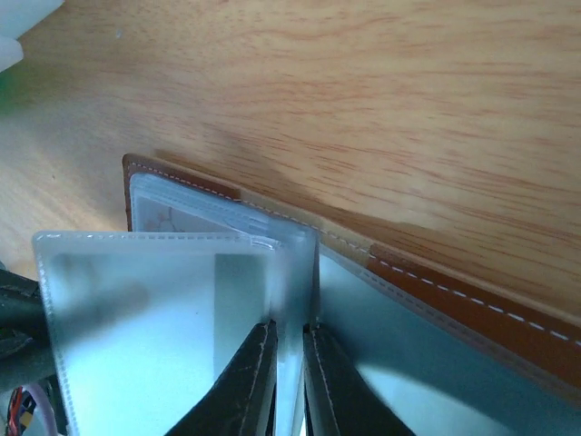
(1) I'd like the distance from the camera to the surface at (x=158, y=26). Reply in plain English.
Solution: The camera sees the surface at (x=158, y=26) at a depth of 112 mm.
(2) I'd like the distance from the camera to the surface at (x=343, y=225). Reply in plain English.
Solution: The camera sees the surface at (x=343, y=225) at a depth of 86 mm.
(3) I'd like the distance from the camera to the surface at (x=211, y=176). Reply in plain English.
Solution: The camera sees the surface at (x=211, y=176) at a depth of 112 mm.
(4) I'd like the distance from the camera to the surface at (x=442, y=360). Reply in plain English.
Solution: The camera sees the surface at (x=442, y=360) at a depth of 75 mm.
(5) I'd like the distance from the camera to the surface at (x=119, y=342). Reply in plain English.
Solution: The camera sees the surface at (x=119, y=342) at a depth of 119 mm.
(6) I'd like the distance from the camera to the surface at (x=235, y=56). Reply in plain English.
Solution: The camera sees the surface at (x=235, y=56) at a depth of 95 mm.
